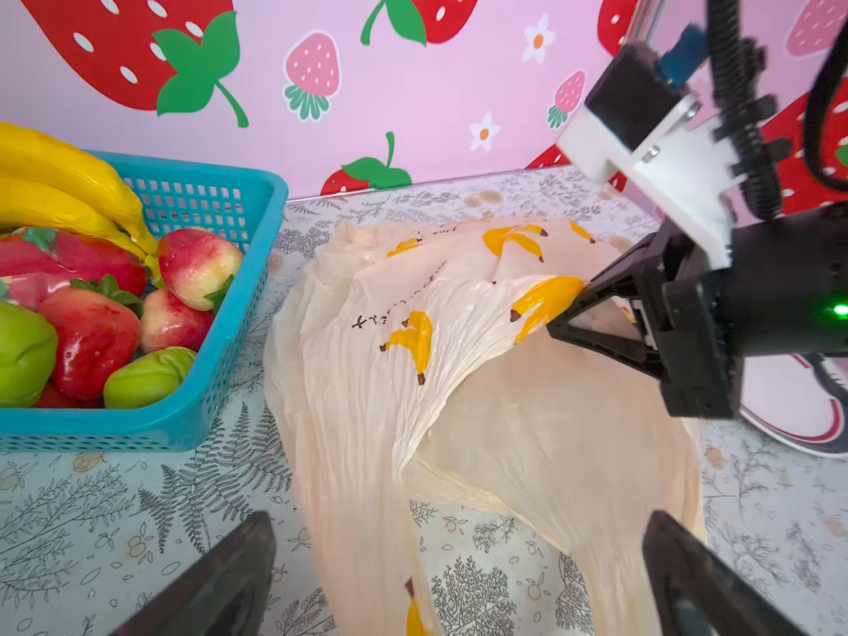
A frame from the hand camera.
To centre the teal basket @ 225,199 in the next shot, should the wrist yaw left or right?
left

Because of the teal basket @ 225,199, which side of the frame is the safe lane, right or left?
right

